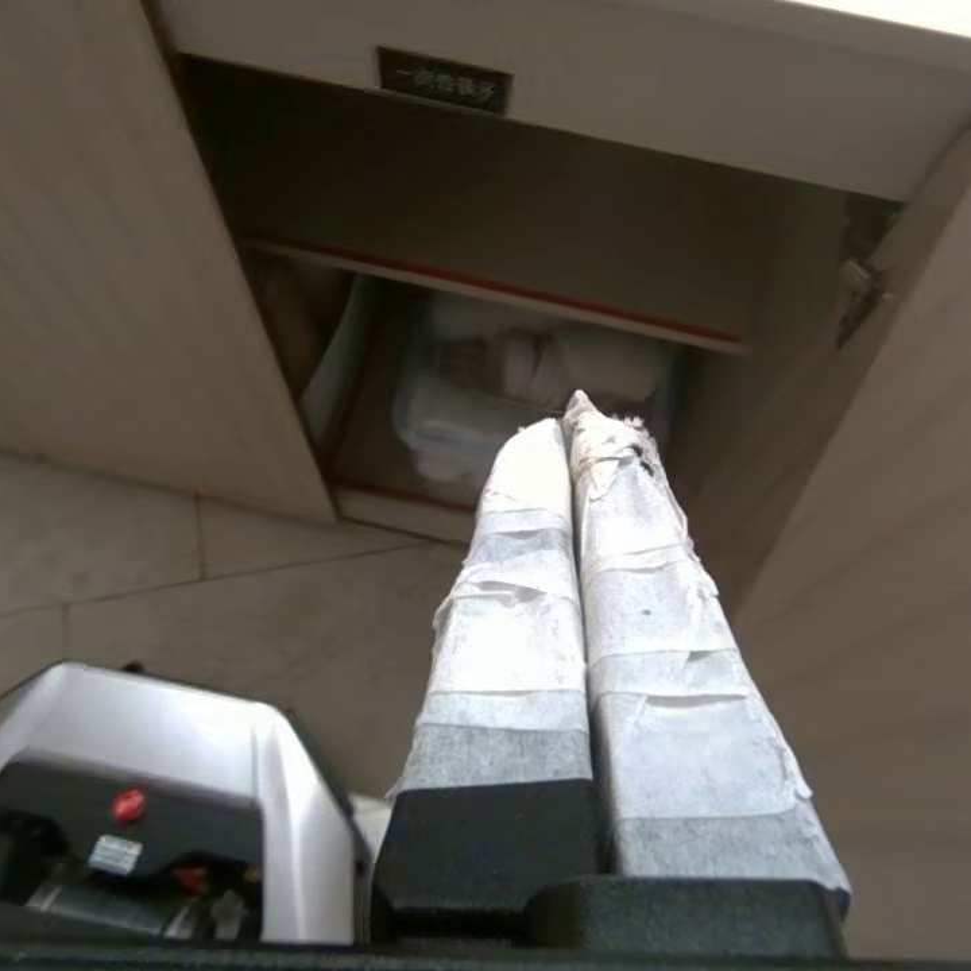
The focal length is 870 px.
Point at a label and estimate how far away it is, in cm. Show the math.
Location: (443, 78)
Edges: (376, 68), (508, 96)
Span in pixels = sqrt((508 - 376)**2 + (96 - 68)**2) = 135 px
Real span ~ 6.8 cm
Depth = focal length * real span / span in pixels = 870 * 6.8 / 135 = 43.8 cm
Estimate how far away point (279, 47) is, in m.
0.43
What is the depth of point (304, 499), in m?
1.09
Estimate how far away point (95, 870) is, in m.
0.86
